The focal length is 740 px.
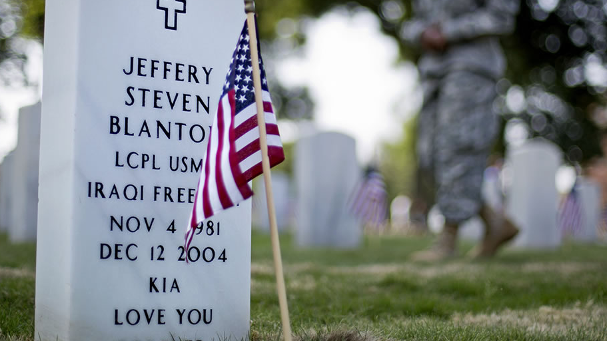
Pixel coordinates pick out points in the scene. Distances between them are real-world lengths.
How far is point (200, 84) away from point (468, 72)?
5117mm

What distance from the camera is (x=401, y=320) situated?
3875 mm

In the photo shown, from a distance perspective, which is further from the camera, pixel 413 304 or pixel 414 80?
pixel 414 80

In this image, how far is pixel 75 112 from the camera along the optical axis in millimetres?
2825

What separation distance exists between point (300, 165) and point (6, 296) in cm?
709

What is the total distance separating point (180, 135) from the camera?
10.0 ft

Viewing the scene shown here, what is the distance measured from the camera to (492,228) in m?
7.81

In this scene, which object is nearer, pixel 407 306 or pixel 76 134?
pixel 76 134

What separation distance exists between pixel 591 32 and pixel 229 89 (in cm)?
1637

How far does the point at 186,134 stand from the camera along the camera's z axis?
3.07 m

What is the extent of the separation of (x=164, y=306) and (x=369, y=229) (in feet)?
61.7

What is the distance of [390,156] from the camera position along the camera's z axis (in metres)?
60.7

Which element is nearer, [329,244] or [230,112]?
[230,112]

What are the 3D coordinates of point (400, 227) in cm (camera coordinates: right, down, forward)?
(356, 208, 2703)

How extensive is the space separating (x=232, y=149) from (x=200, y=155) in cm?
43

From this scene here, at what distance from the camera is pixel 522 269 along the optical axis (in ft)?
20.8

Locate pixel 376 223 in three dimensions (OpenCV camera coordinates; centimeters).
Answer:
(124, 90, 1254)

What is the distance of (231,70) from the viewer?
2.78 m

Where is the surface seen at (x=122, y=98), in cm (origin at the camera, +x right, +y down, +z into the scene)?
(-71, -28, 293)

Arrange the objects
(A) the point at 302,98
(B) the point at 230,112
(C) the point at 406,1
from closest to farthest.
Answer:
(B) the point at 230,112 < (C) the point at 406,1 < (A) the point at 302,98

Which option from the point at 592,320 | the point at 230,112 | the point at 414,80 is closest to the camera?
the point at 230,112

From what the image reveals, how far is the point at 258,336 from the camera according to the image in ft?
10.9

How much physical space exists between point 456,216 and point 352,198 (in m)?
3.23
